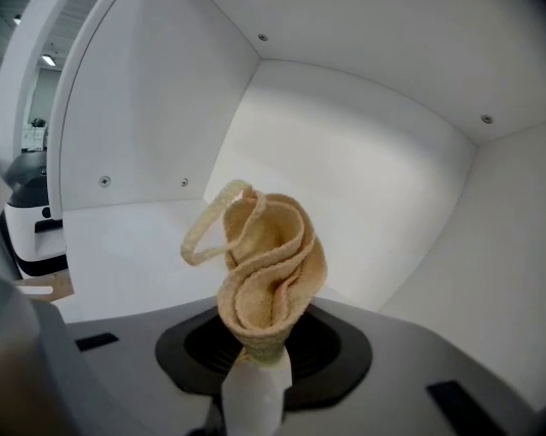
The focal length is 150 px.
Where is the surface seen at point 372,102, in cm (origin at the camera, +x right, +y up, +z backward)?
(13.9, 15.9, -16.6)

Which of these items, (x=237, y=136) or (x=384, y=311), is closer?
(x=384, y=311)

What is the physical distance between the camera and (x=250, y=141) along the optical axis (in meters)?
0.25

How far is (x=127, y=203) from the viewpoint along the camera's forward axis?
6.70 inches

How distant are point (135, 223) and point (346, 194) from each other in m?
0.28

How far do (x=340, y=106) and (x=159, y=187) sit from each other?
299mm

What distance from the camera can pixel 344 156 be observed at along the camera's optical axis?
196 millimetres

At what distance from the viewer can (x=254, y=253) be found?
96mm

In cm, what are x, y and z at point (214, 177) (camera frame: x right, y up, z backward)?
(-11.5, 8.0, -28.8)

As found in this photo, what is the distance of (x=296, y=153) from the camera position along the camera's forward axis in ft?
0.73

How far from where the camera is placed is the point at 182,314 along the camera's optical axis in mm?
62

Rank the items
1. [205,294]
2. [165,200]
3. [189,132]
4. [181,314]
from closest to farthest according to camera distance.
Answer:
[181,314]
[205,294]
[189,132]
[165,200]

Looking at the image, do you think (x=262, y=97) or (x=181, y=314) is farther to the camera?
(x=262, y=97)

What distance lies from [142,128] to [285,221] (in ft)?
0.69

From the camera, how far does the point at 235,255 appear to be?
0.305 ft

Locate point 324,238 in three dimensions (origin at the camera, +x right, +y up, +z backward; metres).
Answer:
(0.076, -0.031, -0.224)

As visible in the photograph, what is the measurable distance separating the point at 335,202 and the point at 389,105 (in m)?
0.16

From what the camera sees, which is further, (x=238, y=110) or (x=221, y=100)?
(x=238, y=110)

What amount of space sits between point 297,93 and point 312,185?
150 millimetres

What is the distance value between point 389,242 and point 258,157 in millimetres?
237

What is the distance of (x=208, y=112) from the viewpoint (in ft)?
0.68

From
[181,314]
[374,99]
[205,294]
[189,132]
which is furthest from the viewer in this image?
[189,132]

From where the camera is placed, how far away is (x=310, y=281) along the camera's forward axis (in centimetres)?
8.5
